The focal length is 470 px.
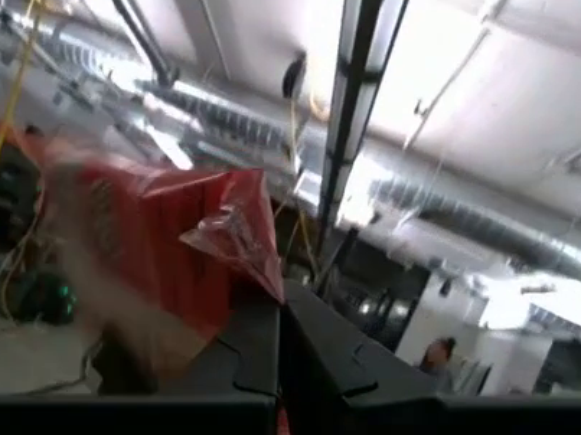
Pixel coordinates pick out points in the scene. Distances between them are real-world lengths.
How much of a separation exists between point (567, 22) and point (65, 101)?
4499 millimetres

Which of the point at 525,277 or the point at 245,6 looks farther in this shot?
the point at 525,277

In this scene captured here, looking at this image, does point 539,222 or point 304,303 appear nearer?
point 304,303

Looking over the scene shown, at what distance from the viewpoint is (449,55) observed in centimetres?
303.6

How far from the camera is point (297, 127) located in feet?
13.76

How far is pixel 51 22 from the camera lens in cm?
441.0

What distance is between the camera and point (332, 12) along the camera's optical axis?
306.6 centimetres

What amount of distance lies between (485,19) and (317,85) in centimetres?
140.8

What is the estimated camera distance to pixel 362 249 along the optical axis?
5085mm

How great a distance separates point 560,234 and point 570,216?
17.2 cm

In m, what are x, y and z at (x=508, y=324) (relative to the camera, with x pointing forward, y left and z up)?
(4.956, -2.169, -1.087)

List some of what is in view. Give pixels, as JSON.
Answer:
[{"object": "raised bag", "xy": [150, 245]}]

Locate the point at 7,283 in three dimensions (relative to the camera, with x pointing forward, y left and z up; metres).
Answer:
(3.860, 2.515, -0.584)

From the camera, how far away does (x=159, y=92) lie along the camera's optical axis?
182.47 inches

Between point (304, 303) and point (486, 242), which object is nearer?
point (304, 303)

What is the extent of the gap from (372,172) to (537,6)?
1966mm

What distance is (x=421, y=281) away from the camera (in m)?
5.04

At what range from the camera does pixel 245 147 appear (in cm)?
472.8
